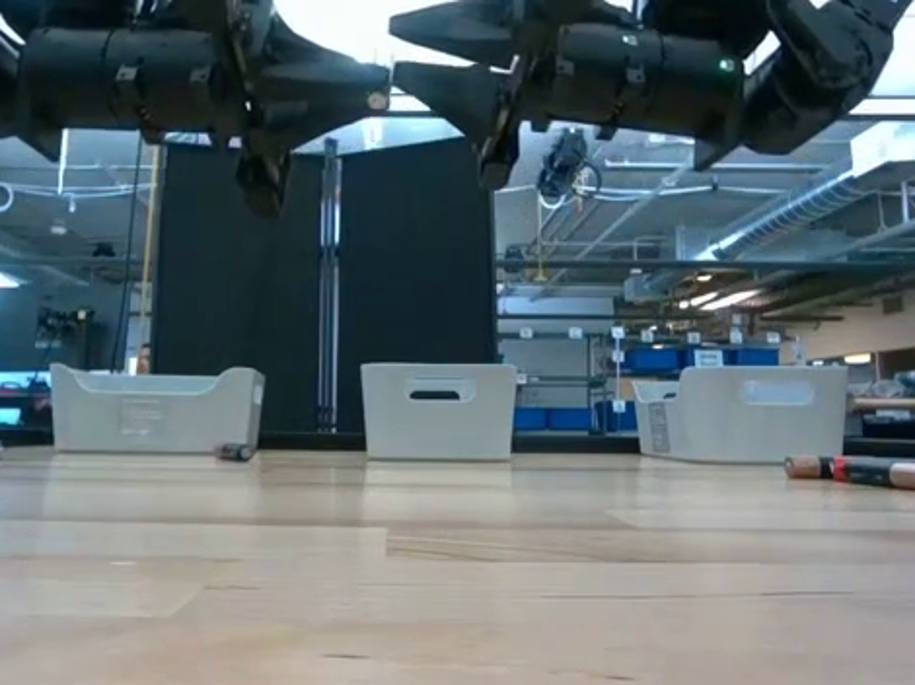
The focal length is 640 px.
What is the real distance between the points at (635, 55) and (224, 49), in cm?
22.9
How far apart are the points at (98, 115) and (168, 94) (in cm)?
4.8
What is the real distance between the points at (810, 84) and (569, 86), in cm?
13.2
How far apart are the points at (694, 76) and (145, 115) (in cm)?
31.8
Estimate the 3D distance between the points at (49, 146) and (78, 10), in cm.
8.1
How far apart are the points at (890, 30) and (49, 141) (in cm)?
49.9
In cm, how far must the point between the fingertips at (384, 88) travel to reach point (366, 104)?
1.4
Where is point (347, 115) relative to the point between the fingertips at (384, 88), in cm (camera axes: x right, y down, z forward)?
-2.2, 1.5, 0.2
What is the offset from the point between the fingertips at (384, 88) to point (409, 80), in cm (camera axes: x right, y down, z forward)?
1.6, -1.3, 1.9
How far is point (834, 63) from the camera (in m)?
0.35
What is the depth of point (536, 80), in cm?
40.9
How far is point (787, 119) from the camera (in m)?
0.37
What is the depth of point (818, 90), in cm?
35.7
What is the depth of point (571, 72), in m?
0.36
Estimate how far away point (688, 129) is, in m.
0.39
